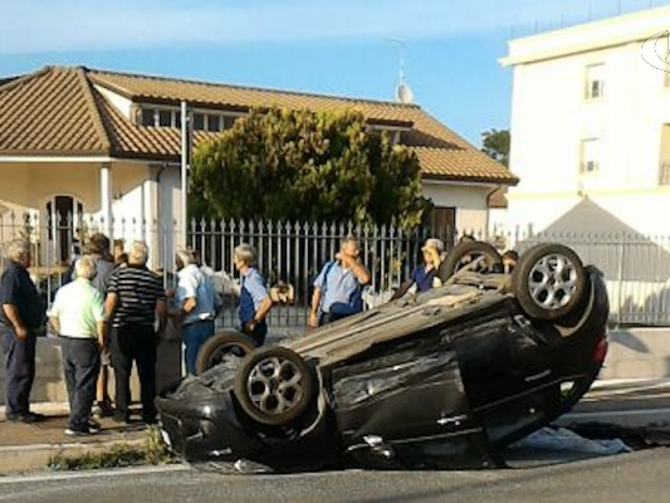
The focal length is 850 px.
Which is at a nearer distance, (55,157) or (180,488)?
(180,488)

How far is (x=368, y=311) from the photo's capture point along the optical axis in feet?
23.4

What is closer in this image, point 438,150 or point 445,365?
point 445,365

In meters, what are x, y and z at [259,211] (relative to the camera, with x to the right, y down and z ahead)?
(-1.45, -0.76, 16.39)

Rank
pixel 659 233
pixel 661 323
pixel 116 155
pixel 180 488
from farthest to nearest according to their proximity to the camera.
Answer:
pixel 659 233 → pixel 116 155 → pixel 661 323 → pixel 180 488

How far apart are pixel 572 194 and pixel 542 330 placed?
27.4 m

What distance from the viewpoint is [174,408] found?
6002mm

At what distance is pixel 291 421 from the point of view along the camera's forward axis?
18.9 ft

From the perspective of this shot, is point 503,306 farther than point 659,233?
No

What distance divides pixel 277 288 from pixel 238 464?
10.2 feet

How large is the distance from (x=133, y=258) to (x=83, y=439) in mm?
1587

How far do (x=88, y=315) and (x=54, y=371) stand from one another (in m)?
1.63

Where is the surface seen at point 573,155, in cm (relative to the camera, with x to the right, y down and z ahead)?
(918, -370, 3253)

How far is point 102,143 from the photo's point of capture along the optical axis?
22.6 meters

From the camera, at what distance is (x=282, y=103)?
2967 cm

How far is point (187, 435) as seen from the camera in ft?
19.5

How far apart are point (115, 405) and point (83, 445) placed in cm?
121

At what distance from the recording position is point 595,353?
252 inches

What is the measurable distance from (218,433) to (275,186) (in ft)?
36.1

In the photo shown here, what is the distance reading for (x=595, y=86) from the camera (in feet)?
104

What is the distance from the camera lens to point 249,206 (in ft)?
53.7

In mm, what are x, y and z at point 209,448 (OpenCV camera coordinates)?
(-865, 1354, 5879)

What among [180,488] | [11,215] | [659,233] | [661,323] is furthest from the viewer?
[659,233]
